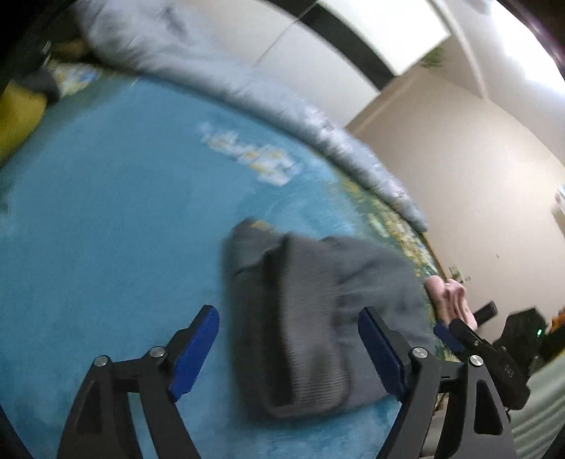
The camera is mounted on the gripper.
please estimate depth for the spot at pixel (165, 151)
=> 22.5 centimetres.
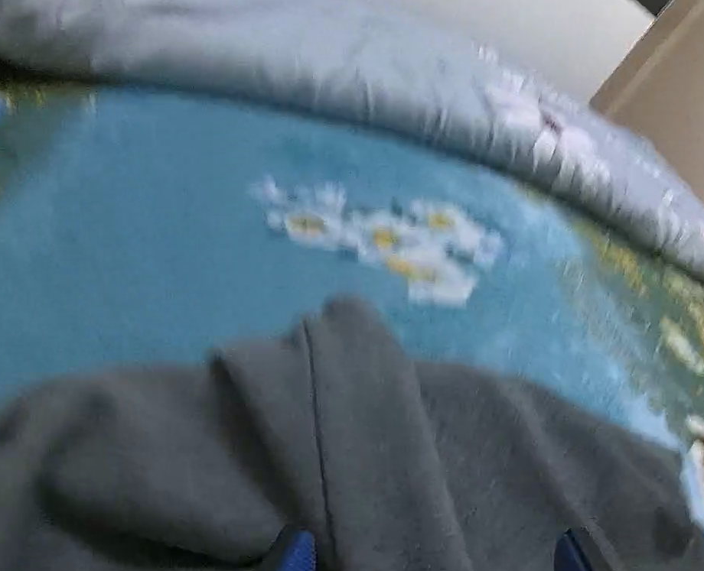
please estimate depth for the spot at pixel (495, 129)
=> 54.0 centimetres.
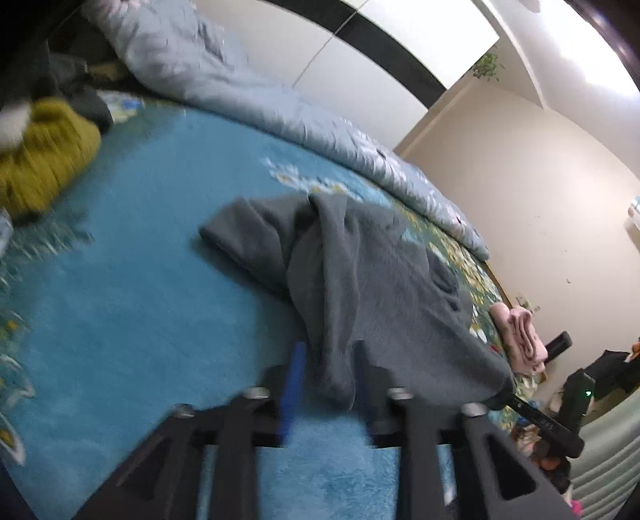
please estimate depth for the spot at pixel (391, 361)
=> 20.2 centimetres.
